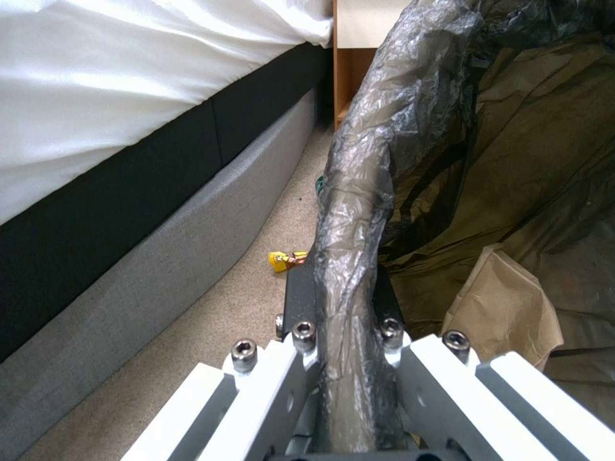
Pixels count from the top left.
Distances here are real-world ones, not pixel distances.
**Question:** How far do you reckon the spot at pixel column 207, row 165 is from the spot at pixel column 42, row 170?
**Answer:** about 12.1 inches

**Question:** Compute the depth of the spot at pixel column 218, row 244 in camera coordinates.
**Answer:** about 28.2 inches

**Question:** How far into the scene is the spot at pixel column 139, row 68, counting from the camera?
**Answer:** about 18.2 inches

